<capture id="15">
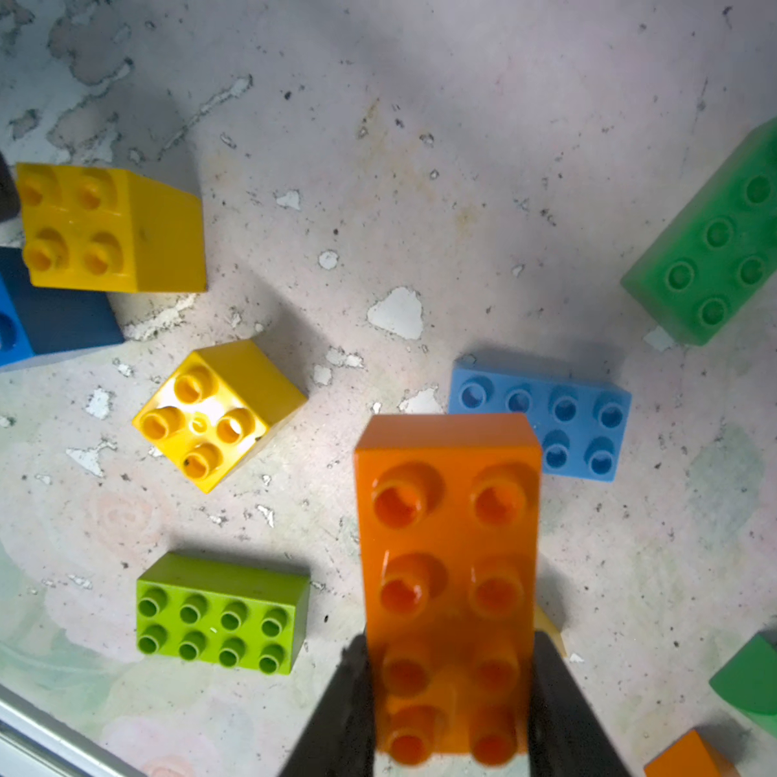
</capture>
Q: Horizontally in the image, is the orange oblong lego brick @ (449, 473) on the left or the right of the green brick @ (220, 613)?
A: right
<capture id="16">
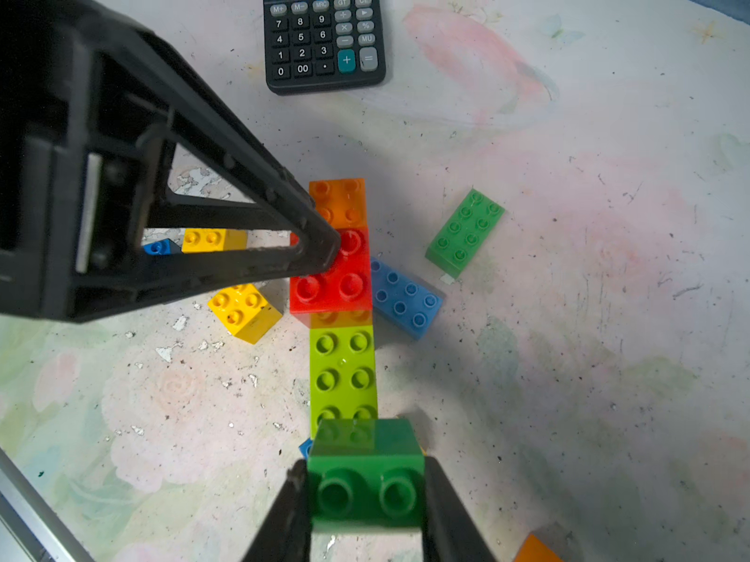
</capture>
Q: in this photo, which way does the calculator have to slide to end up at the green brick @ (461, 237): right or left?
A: right
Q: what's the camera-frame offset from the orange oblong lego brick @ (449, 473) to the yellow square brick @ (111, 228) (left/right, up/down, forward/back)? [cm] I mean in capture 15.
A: left by 9.4 cm, up by 5.7 cm, forward by 5.1 cm
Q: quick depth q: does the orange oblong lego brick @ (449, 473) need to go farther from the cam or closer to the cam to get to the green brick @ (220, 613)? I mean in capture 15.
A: farther
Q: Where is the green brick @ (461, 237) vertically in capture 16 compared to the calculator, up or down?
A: down
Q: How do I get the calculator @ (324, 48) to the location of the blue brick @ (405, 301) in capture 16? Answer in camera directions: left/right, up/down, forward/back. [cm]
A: right by 7.1 cm, down by 23.7 cm, back by 8.0 cm
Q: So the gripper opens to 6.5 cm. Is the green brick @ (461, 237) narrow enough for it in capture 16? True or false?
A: true
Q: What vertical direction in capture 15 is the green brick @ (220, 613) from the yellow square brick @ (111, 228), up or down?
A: down
